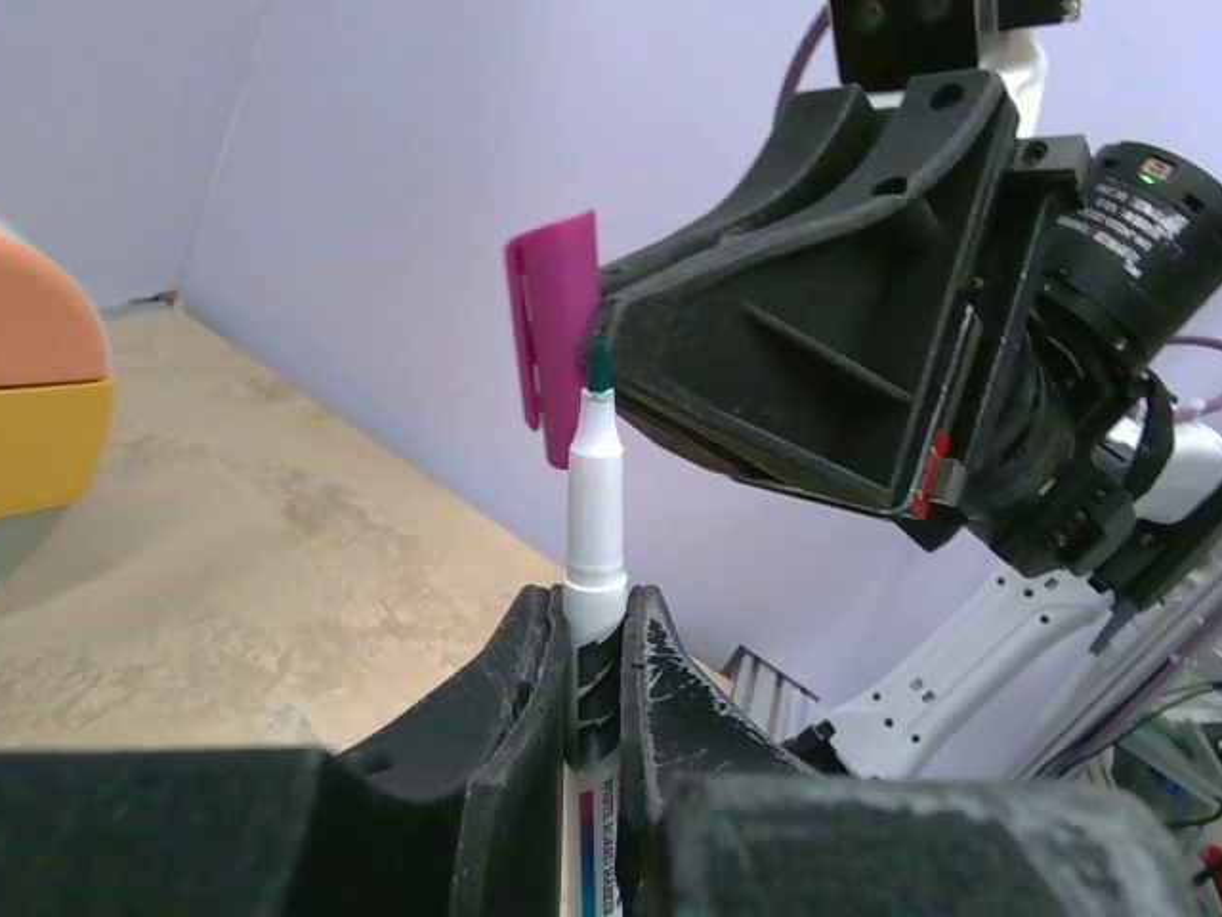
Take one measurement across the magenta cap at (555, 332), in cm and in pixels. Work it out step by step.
Actual span: about 4.0 cm
Edges: (549, 224), (563, 468)
Span in the image = sqrt((563 - 549)^2 + (468 - 224)^2) = 244 px
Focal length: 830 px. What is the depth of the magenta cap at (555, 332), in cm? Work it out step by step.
Distance from the camera = focal length * actual span / span in the image = 830 * 4.0 / 244 = 13.6 cm
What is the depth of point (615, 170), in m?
0.752
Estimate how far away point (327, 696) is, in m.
0.556
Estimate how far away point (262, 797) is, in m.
0.033
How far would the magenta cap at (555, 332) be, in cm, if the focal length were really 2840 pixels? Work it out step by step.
Distance from the camera = focal length * actual span / span in the image = 2840 * 4.0 / 244 = 46.6 cm
